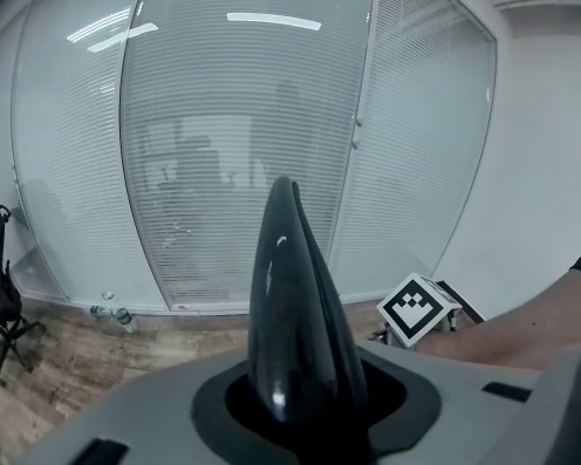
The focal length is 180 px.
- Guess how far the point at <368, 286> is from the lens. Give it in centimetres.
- 129.6 centimetres
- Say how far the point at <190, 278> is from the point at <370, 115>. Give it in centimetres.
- 139.5 centimetres
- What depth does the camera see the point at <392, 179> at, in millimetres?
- 939 millimetres
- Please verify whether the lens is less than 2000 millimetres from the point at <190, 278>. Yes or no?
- yes
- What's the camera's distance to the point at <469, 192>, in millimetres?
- 1055 millimetres
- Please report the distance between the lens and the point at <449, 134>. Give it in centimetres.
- 83.2 centimetres
